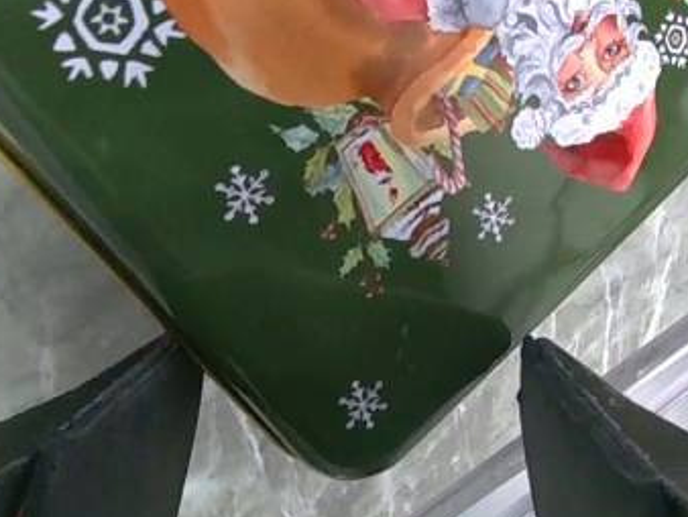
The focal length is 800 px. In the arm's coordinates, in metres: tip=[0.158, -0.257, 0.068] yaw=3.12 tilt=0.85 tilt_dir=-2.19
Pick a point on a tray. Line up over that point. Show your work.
Tray: pixel (243, 5)
Where the gripper would land: (360, 350)
Gap right in the picture ≈ -0.028 m
Gap up in the picture ≈ 0.059 m
Picture right, in the arm's axes = (cos(yaw), sin(yaw)) = (cos(3.12), sin(3.12)) = (-1.000, 0.022)
Picture up, in the arm's axes = (-sin(yaw), cos(yaw)) = (-0.022, -1.000)
Move = gap right * picture right + gap up * picture up = -0.028 * (-1.000, 0.022) + 0.059 * (-0.022, -1.000) = (0.027, -0.060) m
Target = tip + move = (0.158, -0.257) + (0.027, -0.060) = (0.185, -0.317) m
Distance to move = sqrt(0.027^2 + (-0.060)^2) = 0.066 m
Lined up before moving (within 0.02 m)? 0.066 >= 0.02, so no
